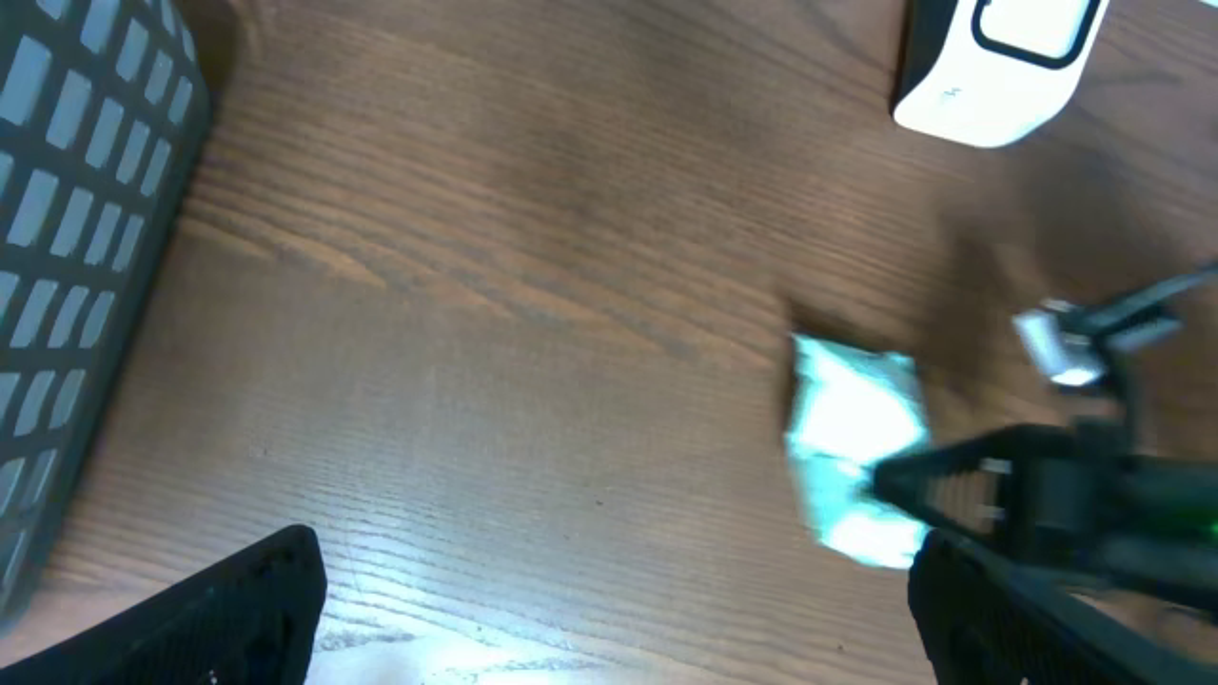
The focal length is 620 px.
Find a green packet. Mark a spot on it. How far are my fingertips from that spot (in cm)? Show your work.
Where the fingertips would meet: pixel (606, 562), depth: about 9.5 cm
Green packet: pixel (857, 411), depth: about 34.2 cm
Ahead = object depth - fingertip depth = 34.2 - 9.5 = 24.7 cm
Right of the fingertips: about 13.6 cm
Down from the fingertips: about 0.4 cm
Total distance = sqrt(ahead^2 + right^2 + down^2) = sqrt(24.7^2 + 13.6^2 + 0.4^2) = 28.2 cm
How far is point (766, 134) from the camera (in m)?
0.389
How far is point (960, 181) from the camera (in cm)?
41.1
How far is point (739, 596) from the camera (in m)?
0.370
